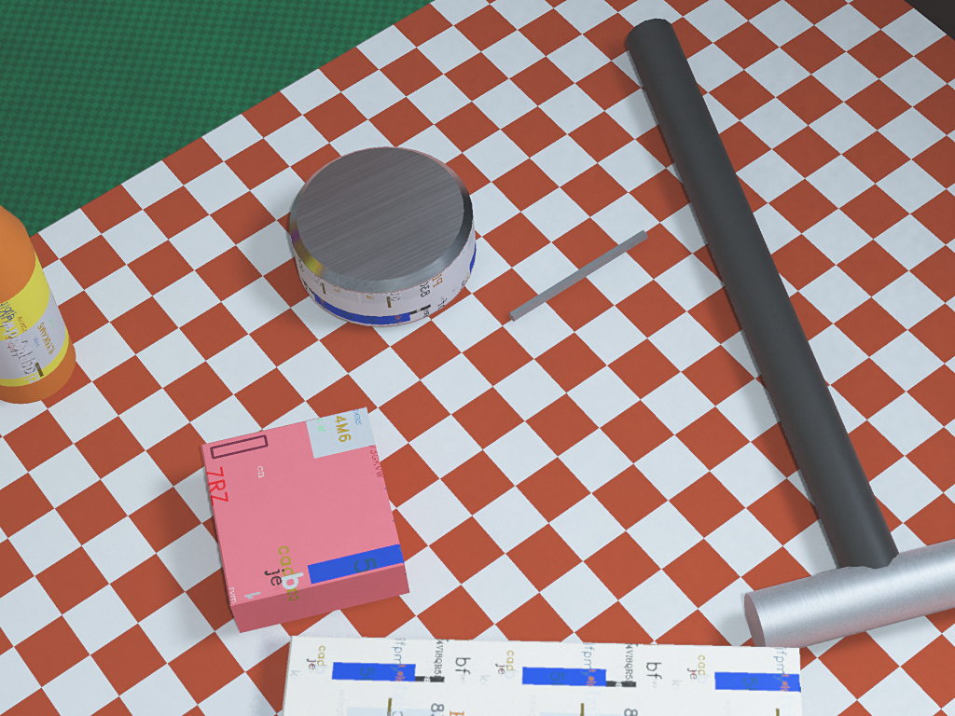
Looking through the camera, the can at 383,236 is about 87.6 centimeters away.
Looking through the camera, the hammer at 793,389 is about 83.2 centimeters away.
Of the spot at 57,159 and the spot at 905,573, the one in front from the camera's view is the spot at 905,573.
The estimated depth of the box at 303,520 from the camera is 80.5 centimeters.
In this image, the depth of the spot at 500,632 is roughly 80.2 centimeters.
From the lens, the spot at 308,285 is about 89.0 centimeters away.
